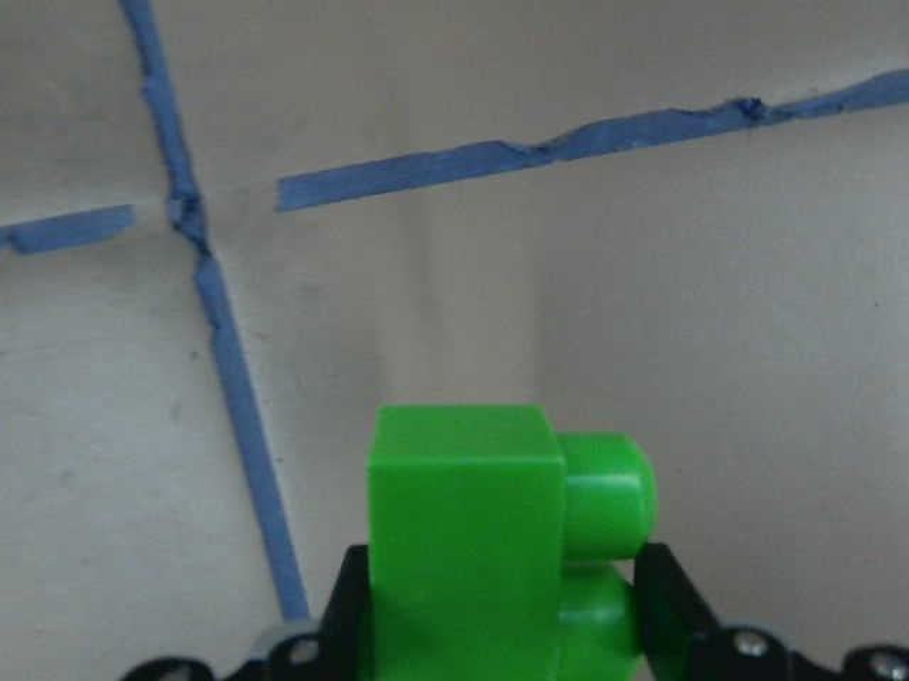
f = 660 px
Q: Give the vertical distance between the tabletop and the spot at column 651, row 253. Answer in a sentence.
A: It's 0 millimetres up.
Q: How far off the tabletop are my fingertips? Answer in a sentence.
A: The drop is 73 millimetres.
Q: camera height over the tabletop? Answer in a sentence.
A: It's 215 millimetres up.
